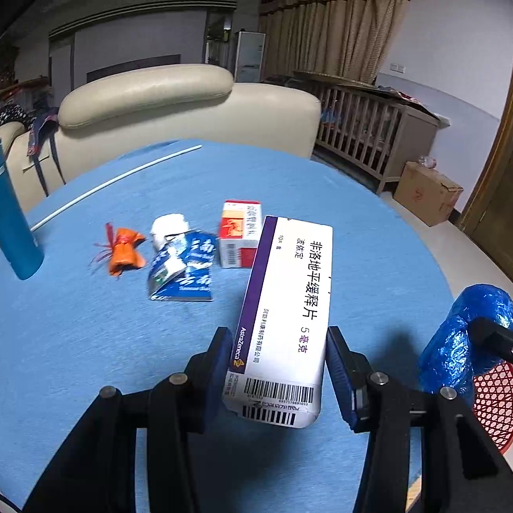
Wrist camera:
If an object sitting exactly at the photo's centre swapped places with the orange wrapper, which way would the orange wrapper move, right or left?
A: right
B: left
A
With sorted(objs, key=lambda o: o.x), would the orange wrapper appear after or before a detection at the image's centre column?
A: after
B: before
B
